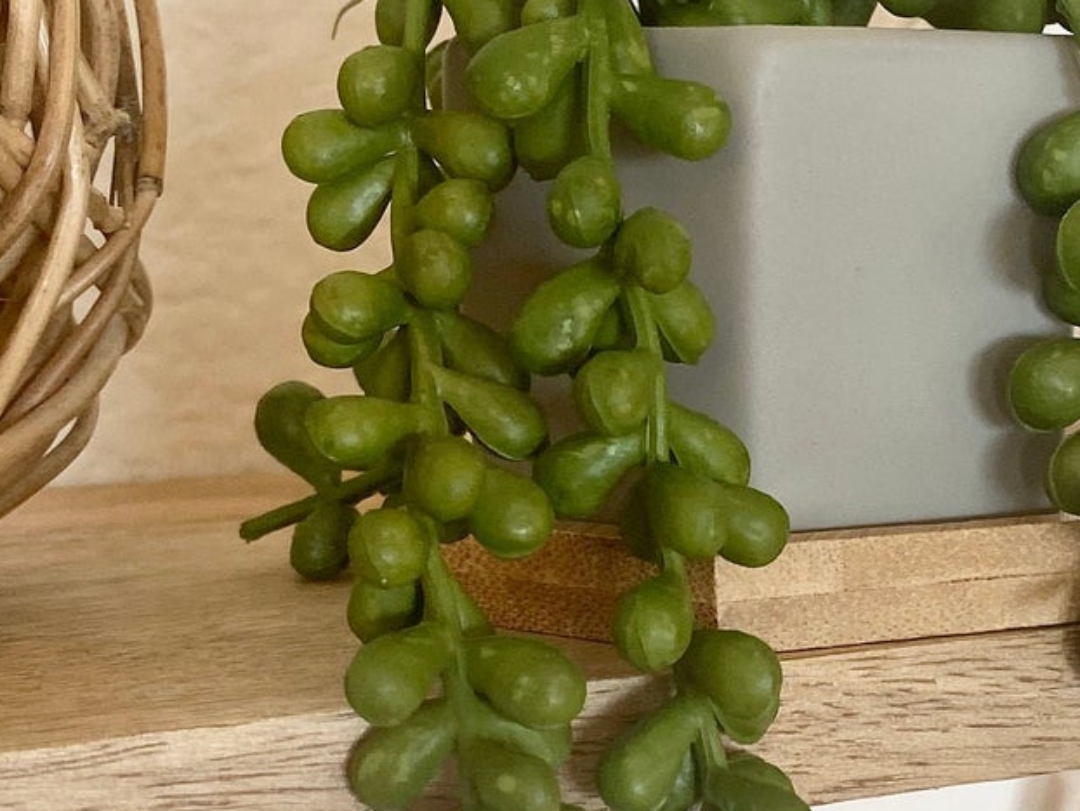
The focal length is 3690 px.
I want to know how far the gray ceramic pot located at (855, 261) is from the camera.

roughly 46.5 centimeters

